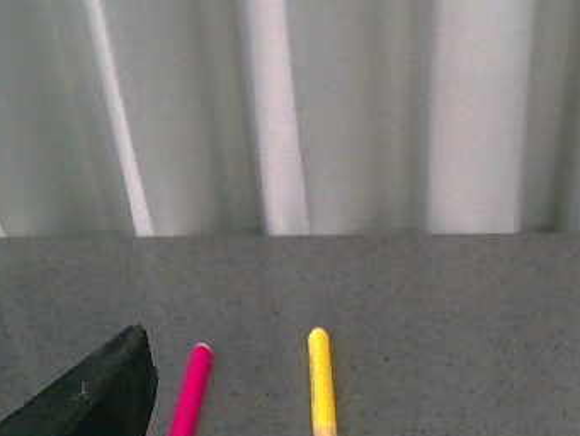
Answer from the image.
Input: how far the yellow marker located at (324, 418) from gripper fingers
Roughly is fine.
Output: roughly 15 inches
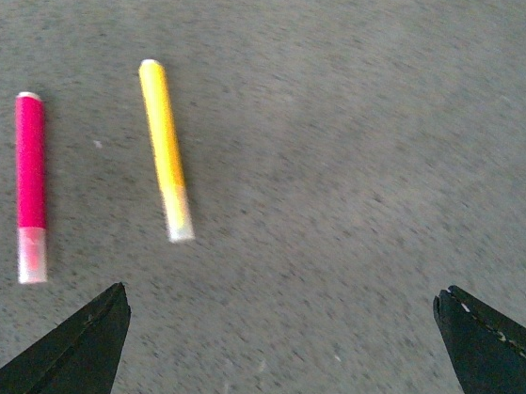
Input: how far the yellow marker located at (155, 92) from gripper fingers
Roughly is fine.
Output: roughly 8 inches
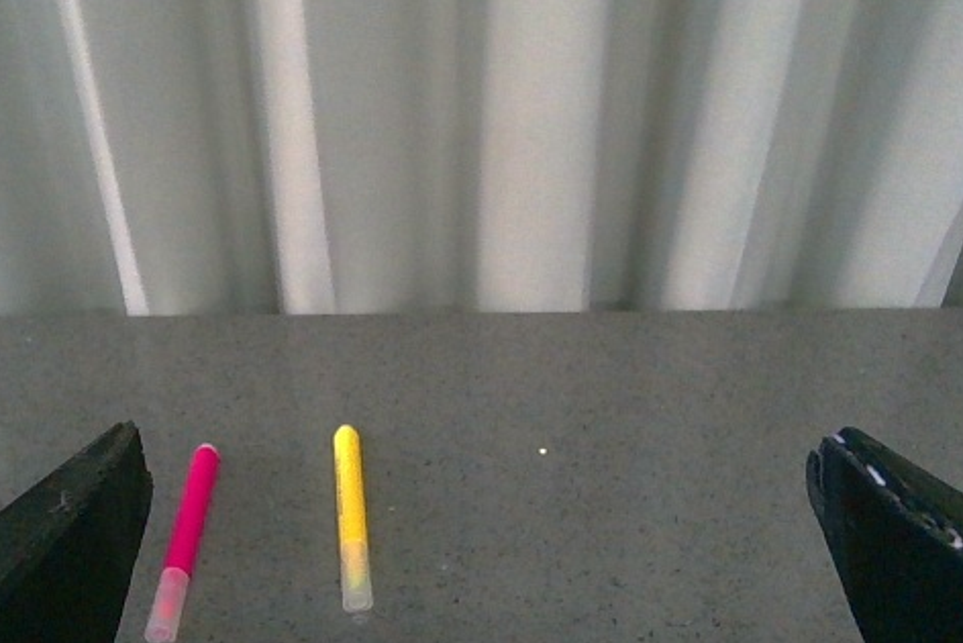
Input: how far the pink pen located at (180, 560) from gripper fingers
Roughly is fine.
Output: roughly 15 inches
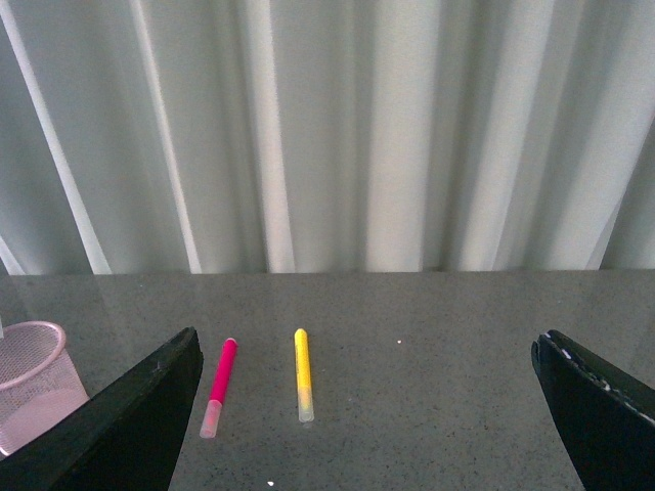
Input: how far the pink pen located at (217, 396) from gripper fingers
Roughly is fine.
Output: roughly 15 inches
